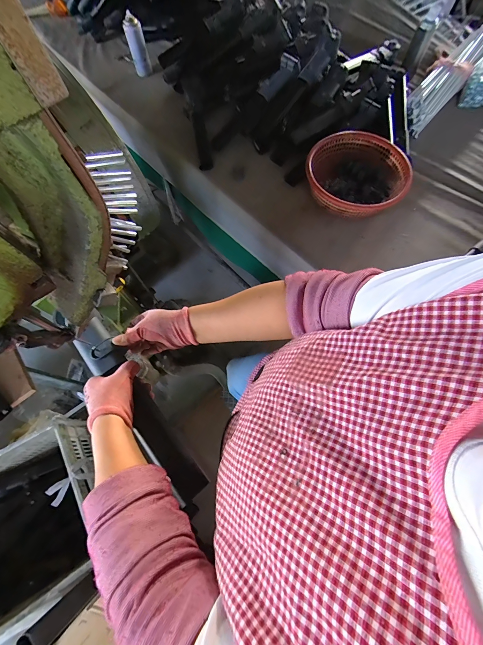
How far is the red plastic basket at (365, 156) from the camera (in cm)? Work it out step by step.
Endpoints: (305, 174), (412, 174)
True size ≈ 33.1 cm
Apparent size = 412 − 305 = 107 px
Focal length ≈ 270 px
Distance = focal length × true size ÷ apparent size = 270 × 33.1 ÷ 107 = 83.5 cm
